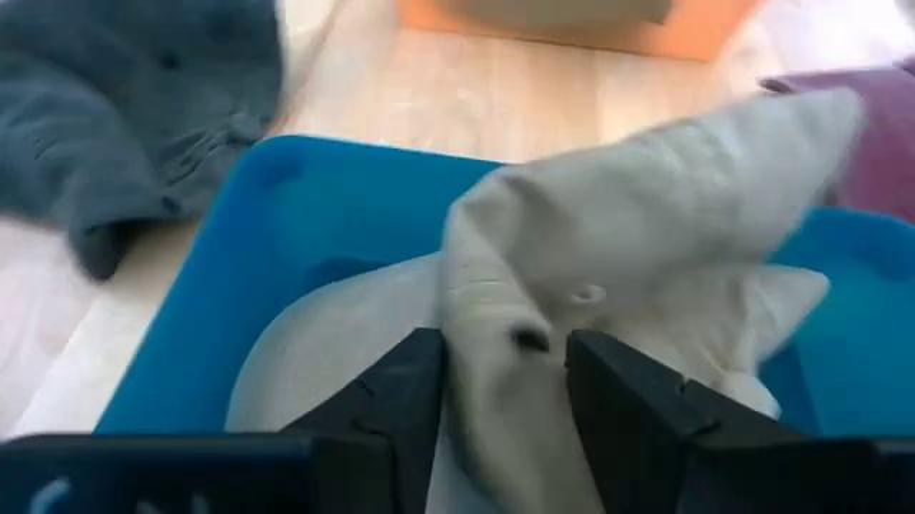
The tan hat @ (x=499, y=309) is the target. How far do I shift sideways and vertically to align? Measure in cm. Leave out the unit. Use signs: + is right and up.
[-0.2, +1.2]
